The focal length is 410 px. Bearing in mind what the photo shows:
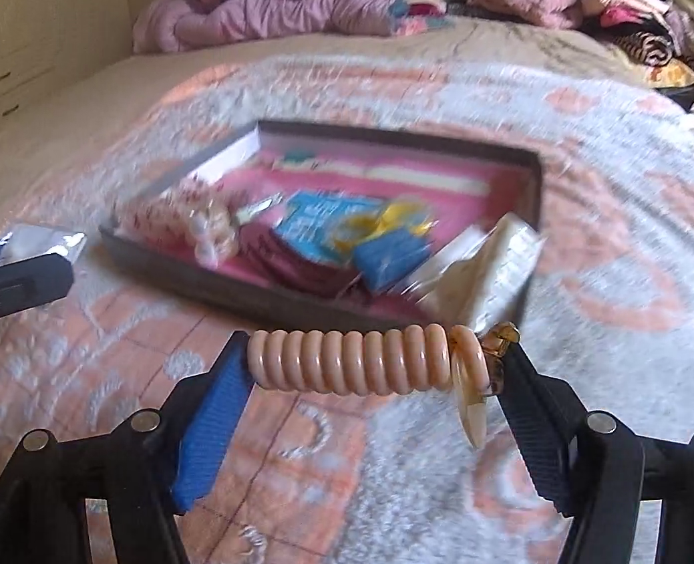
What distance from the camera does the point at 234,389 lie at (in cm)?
10.2

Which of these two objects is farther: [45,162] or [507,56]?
[507,56]

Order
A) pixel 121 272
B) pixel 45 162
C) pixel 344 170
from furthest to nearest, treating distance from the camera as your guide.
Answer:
pixel 45 162 → pixel 344 170 → pixel 121 272

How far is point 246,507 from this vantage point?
0.165m

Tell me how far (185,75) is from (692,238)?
43.60 inches

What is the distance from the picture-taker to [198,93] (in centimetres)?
67.3

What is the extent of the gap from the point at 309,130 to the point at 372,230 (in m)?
0.181

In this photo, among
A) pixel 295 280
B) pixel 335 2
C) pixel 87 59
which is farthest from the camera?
pixel 87 59

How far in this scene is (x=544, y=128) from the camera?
17.42 inches

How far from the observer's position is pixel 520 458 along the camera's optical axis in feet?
0.544

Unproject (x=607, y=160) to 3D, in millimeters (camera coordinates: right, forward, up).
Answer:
(289, 374, 128)

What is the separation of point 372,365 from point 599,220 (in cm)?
28.1

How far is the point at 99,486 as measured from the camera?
6.4cm

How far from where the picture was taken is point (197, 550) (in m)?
0.147

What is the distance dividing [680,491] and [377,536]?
0.130 m

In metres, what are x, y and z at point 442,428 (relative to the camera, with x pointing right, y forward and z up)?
(0.045, 0.187, -0.072)

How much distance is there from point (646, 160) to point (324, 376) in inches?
18.77

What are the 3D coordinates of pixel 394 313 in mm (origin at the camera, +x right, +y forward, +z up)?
(27, 238, -19)

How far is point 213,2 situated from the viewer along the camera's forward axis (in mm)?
1195

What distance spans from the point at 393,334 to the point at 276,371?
0.032 m

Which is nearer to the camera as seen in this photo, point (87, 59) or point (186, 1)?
point (186, 1)

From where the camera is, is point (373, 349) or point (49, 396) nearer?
point (373, 349)

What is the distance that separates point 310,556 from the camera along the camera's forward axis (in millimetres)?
146
